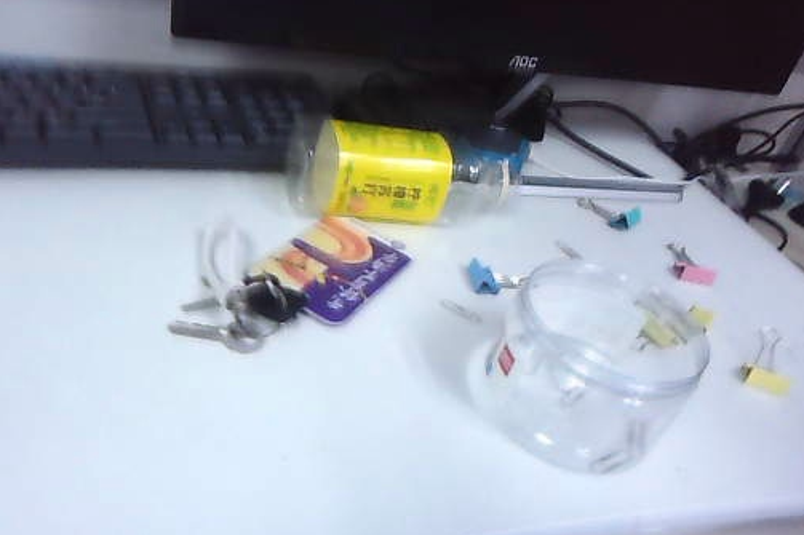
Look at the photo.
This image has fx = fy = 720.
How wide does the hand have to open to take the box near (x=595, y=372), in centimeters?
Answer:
10.2cm
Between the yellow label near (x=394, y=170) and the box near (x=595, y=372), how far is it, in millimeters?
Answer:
206mm
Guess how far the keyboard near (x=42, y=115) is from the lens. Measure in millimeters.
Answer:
492mm
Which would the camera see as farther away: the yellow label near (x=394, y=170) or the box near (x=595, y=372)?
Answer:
the yellow label
